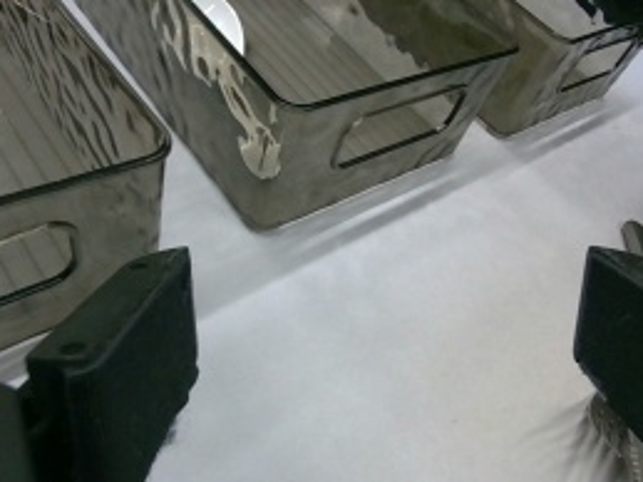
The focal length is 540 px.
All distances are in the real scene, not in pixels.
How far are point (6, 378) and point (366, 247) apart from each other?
0.522 feet

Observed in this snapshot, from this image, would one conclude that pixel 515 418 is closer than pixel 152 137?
No

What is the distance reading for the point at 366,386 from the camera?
0.22 metres

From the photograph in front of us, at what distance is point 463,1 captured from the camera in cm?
29.2

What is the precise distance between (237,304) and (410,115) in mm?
177

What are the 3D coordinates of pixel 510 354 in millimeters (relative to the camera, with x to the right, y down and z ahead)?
(89, 53, 249)

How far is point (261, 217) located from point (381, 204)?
0.237 feet

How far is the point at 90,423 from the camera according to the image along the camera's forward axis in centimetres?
6.5

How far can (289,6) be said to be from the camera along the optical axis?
1.266 ft

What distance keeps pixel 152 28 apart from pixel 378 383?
0.636ft

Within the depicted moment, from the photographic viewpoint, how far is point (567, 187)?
34.1 centimetres

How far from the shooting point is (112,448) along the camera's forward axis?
69 mm

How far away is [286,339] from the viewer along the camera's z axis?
22.6cm

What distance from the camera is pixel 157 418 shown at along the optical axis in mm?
83

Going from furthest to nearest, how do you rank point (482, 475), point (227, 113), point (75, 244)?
point (227, 113), point (482, 475), point (75, 244)

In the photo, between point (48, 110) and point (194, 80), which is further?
point (48, 110)

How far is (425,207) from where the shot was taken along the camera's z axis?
11.66 inches

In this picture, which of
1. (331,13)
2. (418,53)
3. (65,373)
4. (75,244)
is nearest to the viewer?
(65,373)

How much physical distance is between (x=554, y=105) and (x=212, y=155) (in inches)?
9.55

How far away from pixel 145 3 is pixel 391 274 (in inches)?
6.78

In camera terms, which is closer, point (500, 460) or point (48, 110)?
point (500, 460)

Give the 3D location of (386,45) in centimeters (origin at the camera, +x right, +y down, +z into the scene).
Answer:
(4.2, -12.6, 34.7)

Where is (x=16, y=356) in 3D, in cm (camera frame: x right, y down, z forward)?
(-10.8, 4.1, 19.5)
